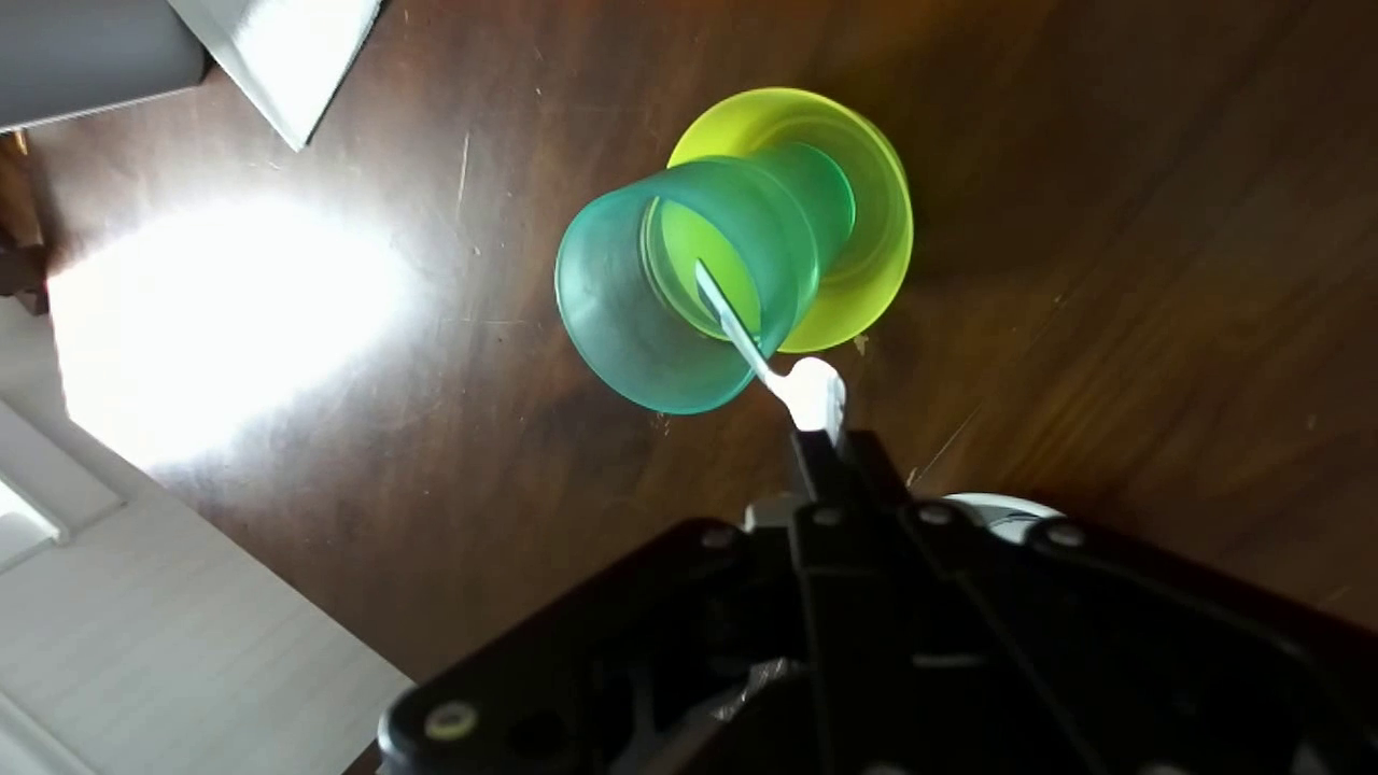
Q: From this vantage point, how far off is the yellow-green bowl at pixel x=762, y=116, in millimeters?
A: 364
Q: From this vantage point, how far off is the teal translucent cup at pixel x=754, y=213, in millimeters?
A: 291
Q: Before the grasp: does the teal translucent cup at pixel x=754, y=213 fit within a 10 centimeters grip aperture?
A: yes
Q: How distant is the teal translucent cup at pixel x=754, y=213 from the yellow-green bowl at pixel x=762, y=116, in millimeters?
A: 96
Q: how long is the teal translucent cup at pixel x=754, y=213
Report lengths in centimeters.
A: 13.3
